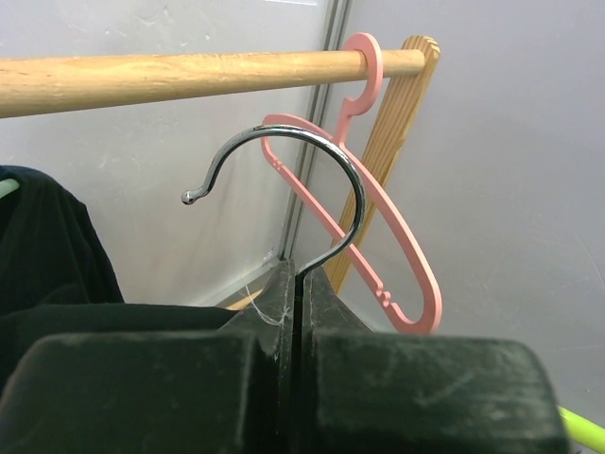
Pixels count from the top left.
is the spot at 322,91 nearer to camera compared to the spot at 88,94
Reply YES or NO.
=> NO
I'd like to know the distance between the spot at 77,87 and the spot at 375,201. I need it in cm. A rough figure will do.
=> around 27 centimeters
Which one's further back, the spot at 375,201 or the spot at 77,87?
=> the spot at 375,201
What depth does the camera see the spot at 515,156 at in cm? A rough figure will do.
=> around 57 centimeters
depth from camera for the spot at 561,178
I need it in cm. A rough figure will do.
=> around 55 centimeters
Distance between the spot at 561,178 and the spot at 322,91 please
I need it in cm. A rough figure will do.
=> around 44 centimeters
